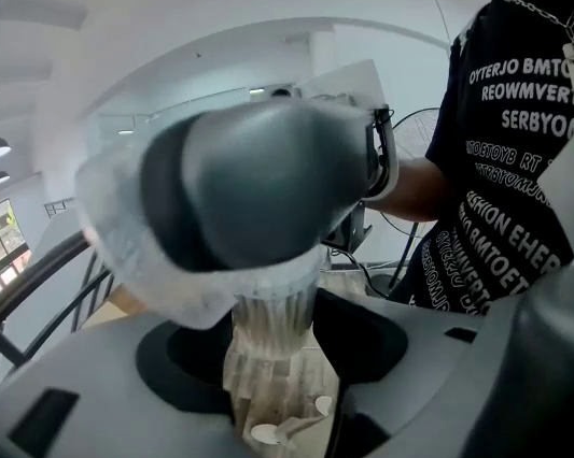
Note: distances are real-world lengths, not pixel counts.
Euclidean distance the point at x=148, y=125 to the point at x=229, y=83:
2.18 m
the point at x=332, y=280 distance to camera:
1.56 m
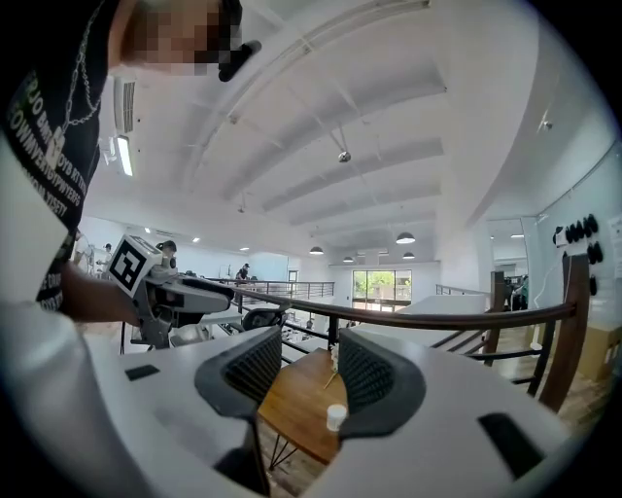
Euclidean distance the point at x=362, y=209 to the point at x=275, y=184:
2.84 m
the point at x=362, y=209 distance to camera:
4.55 m
